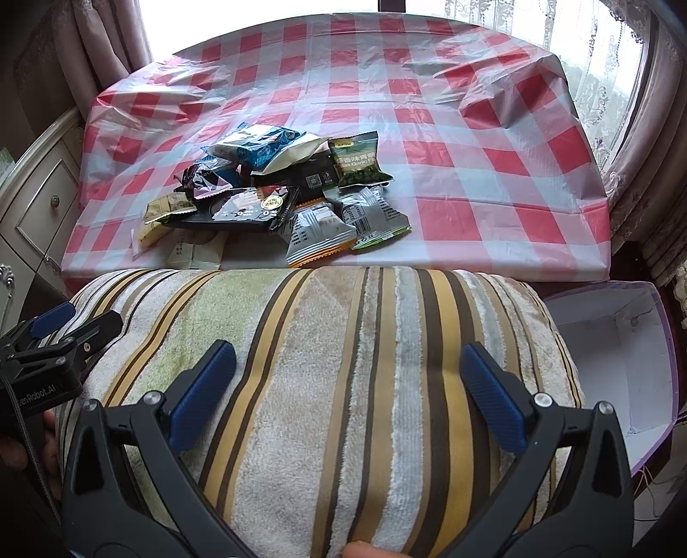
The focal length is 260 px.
How far is the green pea packet at pixel (359, 161) from me, looking through this camera?
236 mm, roughly.

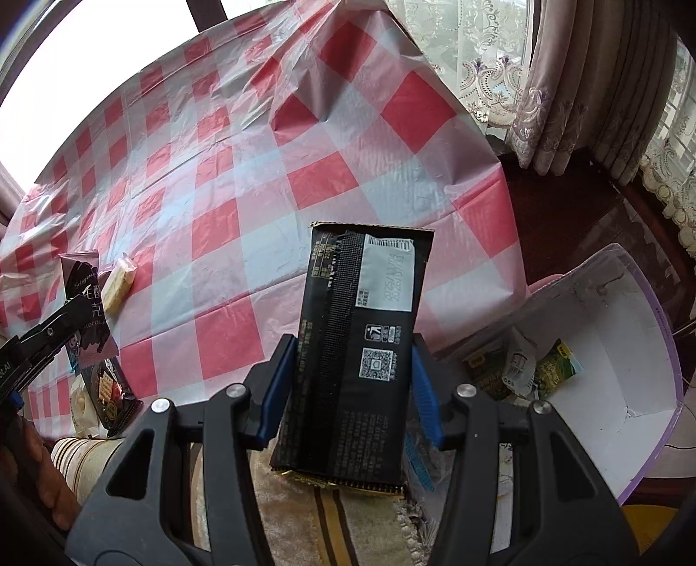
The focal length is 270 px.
How far is the black snack pack at pixel (357, 348) from me, looking through this camera?
109 mm, roughly.

